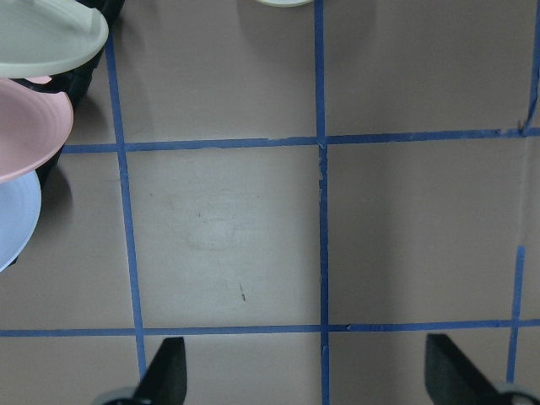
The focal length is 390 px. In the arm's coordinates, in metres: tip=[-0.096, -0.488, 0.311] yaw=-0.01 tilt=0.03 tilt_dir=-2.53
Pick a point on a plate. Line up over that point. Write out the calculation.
Plate: pixel (19, 193)
Where the gripper would land: (289, 217)
Error right in the picture ≈ -0.312 m
Error up in the picture ≈ 0.038 m
Picture right, in the arm's axes = (cos(yaw), sin(yaw)) = (cos(-0.01), sin(-0.01)) = (1.000, -0.010)
Picture up, in the arm's axes = (-sin(yaw), cos(yaw)) = (0.010, 1.000)
Move = error right * picture right + error up * picture up = -0.312 * (1.000, -0.010) + 0.038 * (0.010, 1.000) = (-0.312, 0.041) m
New position = tip + move = (-0.096, -0.488) + (-0.312, 0.041) = (-0.408, -0.447) m
Length of the move = sqrt((-0.312)^2 + 0.041^2) = 0.315 m
Lined up before moving (within 0.02 m)? 0.315 >= 0.02, so no
